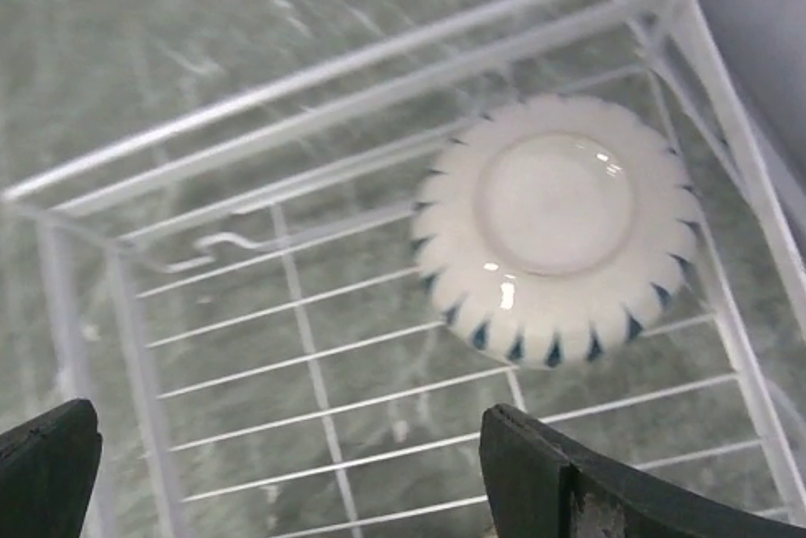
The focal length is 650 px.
Does the upturned blue-and-white bowl have a width larger than 5 centimetres?
Options: Yes | No
=> Yes
